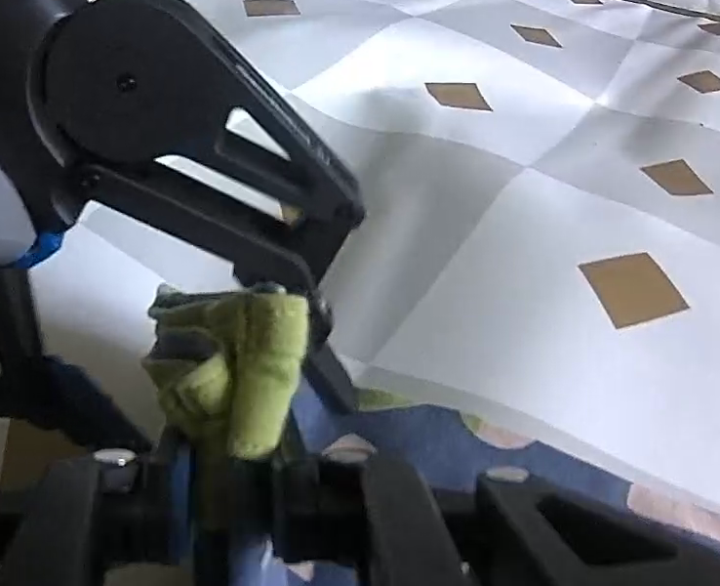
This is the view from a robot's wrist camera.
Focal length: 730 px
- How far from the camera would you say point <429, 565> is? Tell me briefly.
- It's about 7.1 cm away.
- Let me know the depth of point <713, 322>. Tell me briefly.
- 29.4 cm from the camera.
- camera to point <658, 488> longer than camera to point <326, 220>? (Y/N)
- Y
